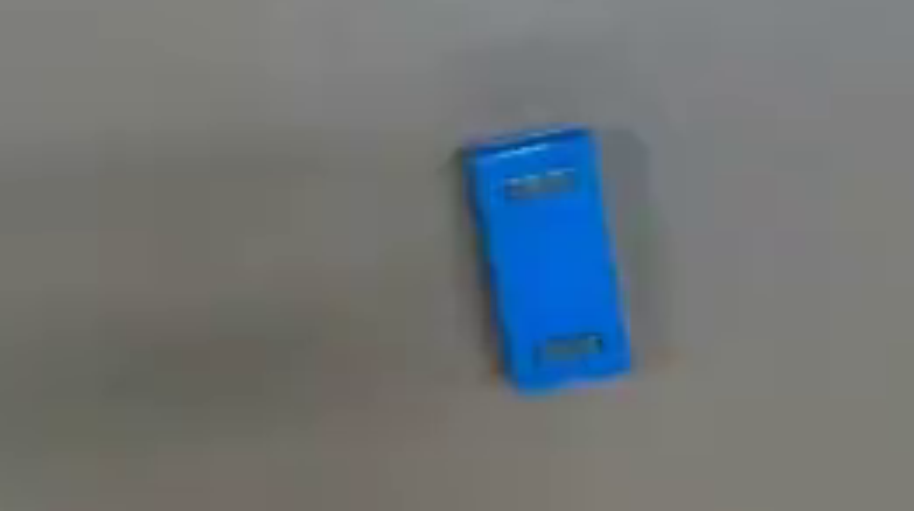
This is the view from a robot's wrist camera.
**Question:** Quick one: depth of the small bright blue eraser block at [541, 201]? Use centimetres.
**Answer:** 57.4

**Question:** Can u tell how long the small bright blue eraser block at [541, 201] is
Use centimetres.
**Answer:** 10.8

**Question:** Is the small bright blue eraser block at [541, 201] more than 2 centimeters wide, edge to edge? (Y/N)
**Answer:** Y

